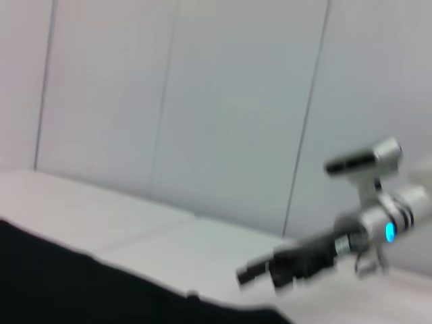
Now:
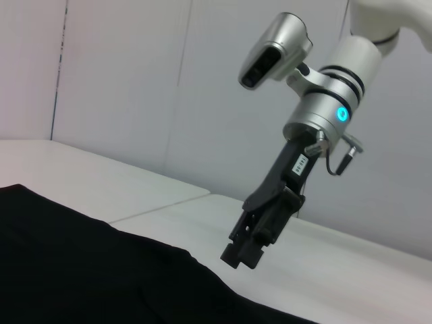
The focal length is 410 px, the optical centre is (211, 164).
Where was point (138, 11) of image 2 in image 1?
[119, 39]
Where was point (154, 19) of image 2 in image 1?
[134, 47]
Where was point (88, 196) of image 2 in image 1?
[73, 226]
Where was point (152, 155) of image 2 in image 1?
[138, 180]
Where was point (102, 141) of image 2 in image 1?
[87, 168]
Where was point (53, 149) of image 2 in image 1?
[38, 178]
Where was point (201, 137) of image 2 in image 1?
[185, 160]
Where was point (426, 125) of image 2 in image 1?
[402, 142]
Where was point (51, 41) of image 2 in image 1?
[33, 71]
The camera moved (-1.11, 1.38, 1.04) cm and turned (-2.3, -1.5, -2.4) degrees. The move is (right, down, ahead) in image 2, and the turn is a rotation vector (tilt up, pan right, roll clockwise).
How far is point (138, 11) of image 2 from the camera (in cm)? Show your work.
Same point in image 1: (119, 39)
Lens distortion: small
Corrected for the turn = (119, 39) rotated by (2.3, 1.5, 2.4) degrees = (135, 18)
Shift in y = 18 - 11 = 7 px, too small to triangulate
Depth ≈ 104.7 cm
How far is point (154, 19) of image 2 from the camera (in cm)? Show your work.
Same point in image 1: (134, 47)
Lens distortion: small
Corrected for the turn = (134, 47) rotated by (2.3, 1.5, 2.4) degrees = (150, 27)
Shift in y = 27 - 19 = 8 px, too small to triangulate
Depth ≈ 103.1 cm
